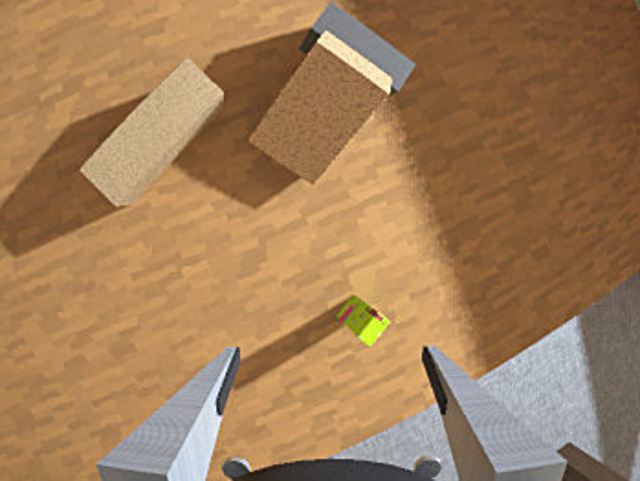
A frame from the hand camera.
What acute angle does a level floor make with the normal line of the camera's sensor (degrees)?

77

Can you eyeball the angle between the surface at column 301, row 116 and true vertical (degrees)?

52

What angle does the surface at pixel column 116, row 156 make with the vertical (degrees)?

90

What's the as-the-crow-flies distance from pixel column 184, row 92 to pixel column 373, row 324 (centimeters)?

27

